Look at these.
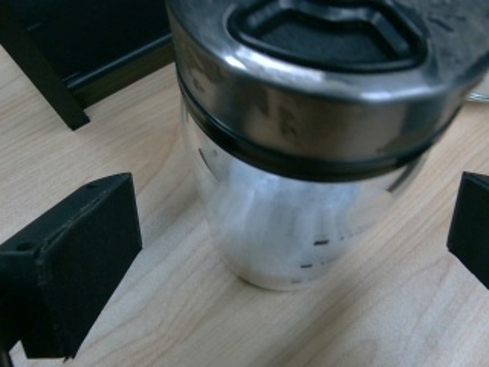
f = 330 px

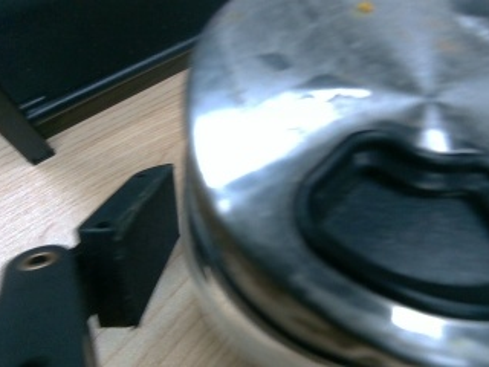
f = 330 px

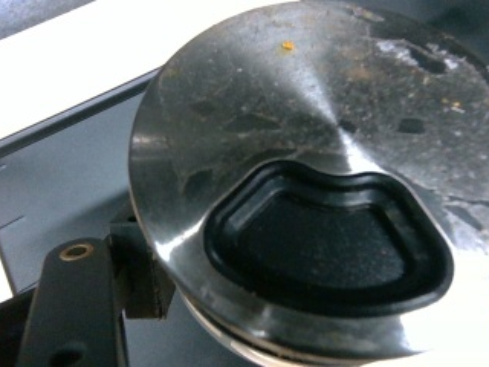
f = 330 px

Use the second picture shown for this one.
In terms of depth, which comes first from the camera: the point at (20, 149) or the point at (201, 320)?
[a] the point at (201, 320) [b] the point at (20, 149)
a

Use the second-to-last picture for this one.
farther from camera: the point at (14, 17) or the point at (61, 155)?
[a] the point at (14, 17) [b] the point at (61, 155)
a

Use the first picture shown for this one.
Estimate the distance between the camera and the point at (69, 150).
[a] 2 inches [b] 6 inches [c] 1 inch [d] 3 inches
b

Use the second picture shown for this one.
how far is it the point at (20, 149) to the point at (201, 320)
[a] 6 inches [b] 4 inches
b

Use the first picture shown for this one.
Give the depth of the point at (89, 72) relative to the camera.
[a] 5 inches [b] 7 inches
b

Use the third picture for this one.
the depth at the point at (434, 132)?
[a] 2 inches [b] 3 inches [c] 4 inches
b

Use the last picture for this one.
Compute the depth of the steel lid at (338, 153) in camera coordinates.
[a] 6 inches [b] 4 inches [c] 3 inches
c

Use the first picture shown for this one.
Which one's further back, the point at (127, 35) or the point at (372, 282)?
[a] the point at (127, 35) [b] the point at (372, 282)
a

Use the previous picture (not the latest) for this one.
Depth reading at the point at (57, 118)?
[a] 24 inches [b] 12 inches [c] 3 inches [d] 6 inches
d

